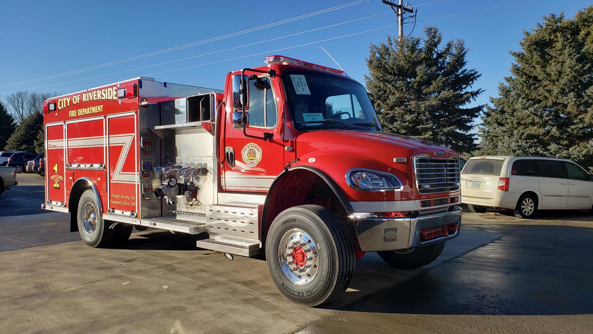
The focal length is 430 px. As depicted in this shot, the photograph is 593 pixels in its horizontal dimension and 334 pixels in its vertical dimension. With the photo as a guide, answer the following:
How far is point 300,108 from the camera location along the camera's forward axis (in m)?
5.21

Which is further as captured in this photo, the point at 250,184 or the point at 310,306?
the point at 250,184

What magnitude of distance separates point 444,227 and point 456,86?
69.8ft

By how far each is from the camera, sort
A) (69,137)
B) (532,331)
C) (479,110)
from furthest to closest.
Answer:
(479,110) → (69,137) → (532,331)

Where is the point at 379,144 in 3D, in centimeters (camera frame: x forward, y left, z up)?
(449, -87, 24)

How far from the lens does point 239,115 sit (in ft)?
17.2

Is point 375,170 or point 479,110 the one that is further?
point 479,110

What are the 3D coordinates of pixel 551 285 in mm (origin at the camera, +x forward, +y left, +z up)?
(5266, -3141, -1457)

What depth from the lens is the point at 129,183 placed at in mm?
6895

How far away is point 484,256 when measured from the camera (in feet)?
22.2

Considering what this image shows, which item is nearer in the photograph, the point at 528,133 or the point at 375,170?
the point at 375,170

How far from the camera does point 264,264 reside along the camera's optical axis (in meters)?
6.42

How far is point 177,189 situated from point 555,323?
5106 mm

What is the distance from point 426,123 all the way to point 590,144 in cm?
706

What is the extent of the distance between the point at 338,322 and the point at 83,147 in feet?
19.5

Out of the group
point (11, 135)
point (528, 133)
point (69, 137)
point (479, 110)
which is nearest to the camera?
point (69, 137)

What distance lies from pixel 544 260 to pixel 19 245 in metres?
9.10

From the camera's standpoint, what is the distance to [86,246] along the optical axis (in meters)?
7.95

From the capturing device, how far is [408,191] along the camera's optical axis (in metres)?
4.32

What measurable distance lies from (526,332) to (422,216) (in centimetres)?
136

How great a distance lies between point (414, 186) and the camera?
14.3ft

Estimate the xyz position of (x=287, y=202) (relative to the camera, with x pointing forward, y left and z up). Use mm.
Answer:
(5332, 115, -442)

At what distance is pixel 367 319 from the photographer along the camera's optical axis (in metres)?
4.17
